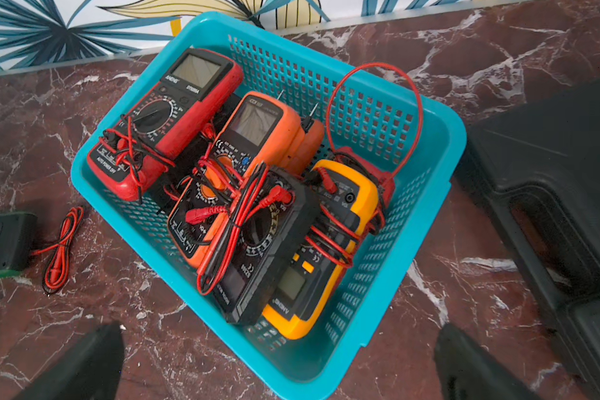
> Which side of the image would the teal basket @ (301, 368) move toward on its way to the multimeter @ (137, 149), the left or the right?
left
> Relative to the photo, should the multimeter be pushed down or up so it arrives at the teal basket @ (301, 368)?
down
